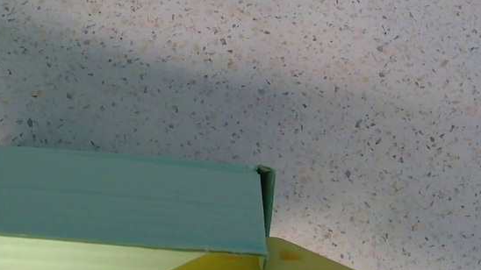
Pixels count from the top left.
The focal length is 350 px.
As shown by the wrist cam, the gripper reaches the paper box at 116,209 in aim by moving up.
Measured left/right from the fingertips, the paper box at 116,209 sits four centimetres left.
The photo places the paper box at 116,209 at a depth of eight centimetres.
